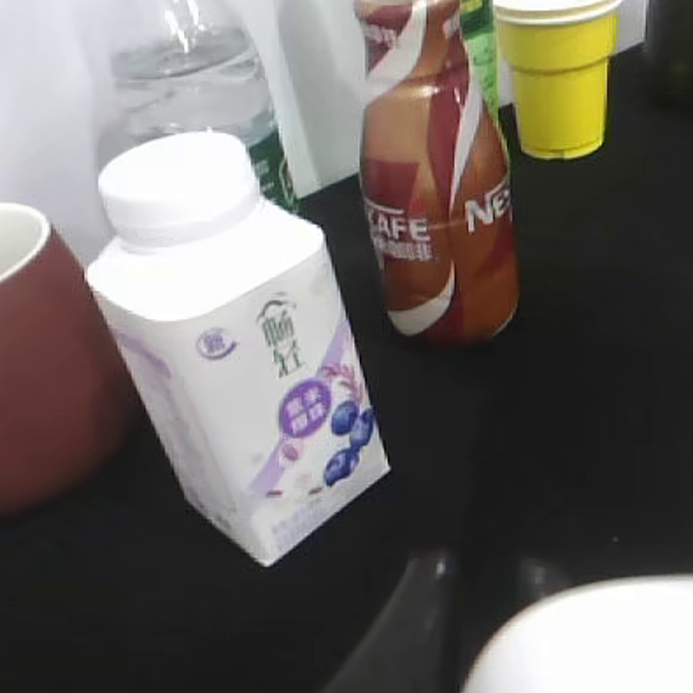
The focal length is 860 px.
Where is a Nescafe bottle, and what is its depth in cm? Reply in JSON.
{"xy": [434, 172], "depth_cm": 30.7}
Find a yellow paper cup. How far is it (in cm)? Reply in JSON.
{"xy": [555, 65], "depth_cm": 46.2}
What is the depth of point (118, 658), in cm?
24.8
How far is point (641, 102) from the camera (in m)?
0.526
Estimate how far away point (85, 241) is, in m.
0.412
